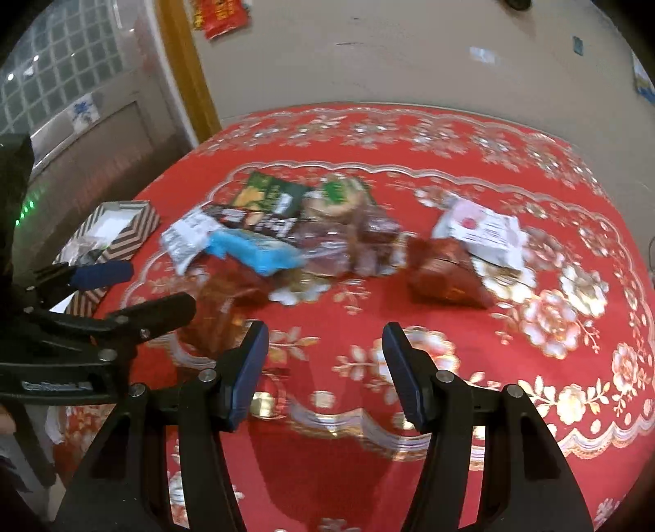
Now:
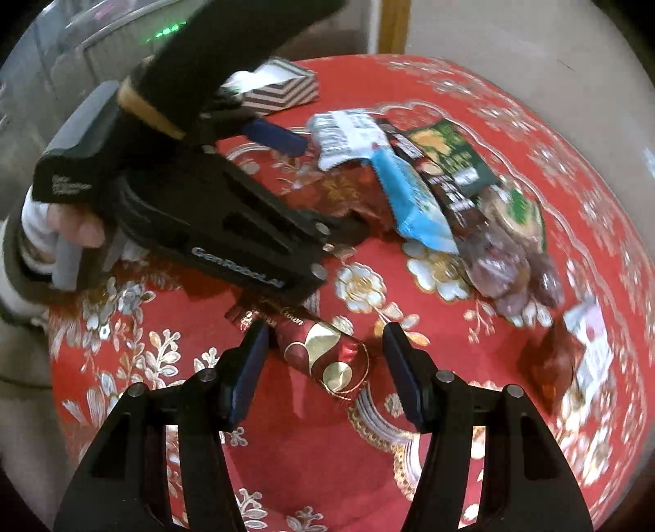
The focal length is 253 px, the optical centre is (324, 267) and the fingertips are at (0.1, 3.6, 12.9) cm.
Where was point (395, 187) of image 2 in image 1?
[238, 248]
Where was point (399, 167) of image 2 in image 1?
[233, 234]
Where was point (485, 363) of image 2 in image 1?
[376, 321]
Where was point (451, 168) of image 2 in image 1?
[270, 206]
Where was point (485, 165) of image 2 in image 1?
[295, 183]
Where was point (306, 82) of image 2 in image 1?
[146, 212]
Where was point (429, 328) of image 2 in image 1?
[312, 329]
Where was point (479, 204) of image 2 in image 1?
[303, 215]
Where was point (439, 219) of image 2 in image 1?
[282, 246]
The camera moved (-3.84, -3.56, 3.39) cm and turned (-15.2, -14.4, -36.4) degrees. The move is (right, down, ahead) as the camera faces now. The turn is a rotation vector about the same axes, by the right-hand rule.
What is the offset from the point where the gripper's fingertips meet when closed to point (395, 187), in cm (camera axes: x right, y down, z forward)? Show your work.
Match in image 1: (238, 248)
Lens distortion: too large to triangulate
Depth: about 14.4 cm
Right of the camera: about 4.3 cm
Down from the camera: about -4.9 cm
Offset = (right, down, depth) - fingertips = (4.3, -4.9, 14.4) - (0.1, 3.6, 12.9) = (4.2, -8.5, 1.5) cm
Between the fingers? no
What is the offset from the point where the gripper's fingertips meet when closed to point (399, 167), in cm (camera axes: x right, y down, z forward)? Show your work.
Match in image 1: (233, 234)
Lens distortion: too large to triangulate
Depth: about 15.0 cm
Right of the camera: about 4.9 cm
Down from the camera: about -6.5 cm
Offset = (right, down, depth) - fingertips = (4.9, -6.5, 15.0) - (0.1, 3.6, 12.9) = (4.8, -10.1, 2.1) cm
Between the fingers? no
